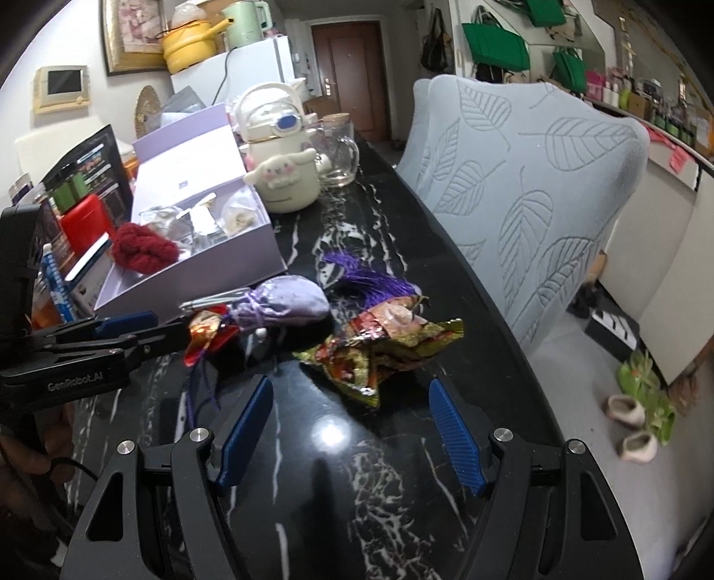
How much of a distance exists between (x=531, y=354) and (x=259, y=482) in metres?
0.36

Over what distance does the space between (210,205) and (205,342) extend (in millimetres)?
240

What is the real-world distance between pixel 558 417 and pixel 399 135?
3755 millimetres

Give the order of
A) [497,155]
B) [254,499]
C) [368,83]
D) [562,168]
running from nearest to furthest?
[254,499]
[562,168]
[497,155]
[368,83]

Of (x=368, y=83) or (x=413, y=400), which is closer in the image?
(x=413, y=400)

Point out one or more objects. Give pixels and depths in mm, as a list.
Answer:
- snack packet (384, 348): 145 mm

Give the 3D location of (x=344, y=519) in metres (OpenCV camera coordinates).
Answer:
(-0.004, 0.121, 0.120)

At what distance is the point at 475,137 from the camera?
1.192 feet

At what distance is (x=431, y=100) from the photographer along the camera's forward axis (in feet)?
1.38

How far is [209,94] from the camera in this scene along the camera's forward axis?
74.5 centimetres

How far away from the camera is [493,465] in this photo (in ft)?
0.20

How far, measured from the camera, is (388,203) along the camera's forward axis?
1.218ft

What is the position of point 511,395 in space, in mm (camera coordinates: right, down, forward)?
(110, 63, 159)

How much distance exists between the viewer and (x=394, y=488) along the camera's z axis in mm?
131

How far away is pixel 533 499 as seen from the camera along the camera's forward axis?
10.7 cm

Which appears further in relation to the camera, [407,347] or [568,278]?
[568,278]

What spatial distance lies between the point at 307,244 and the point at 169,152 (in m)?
0.43

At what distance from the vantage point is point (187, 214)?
0.33m
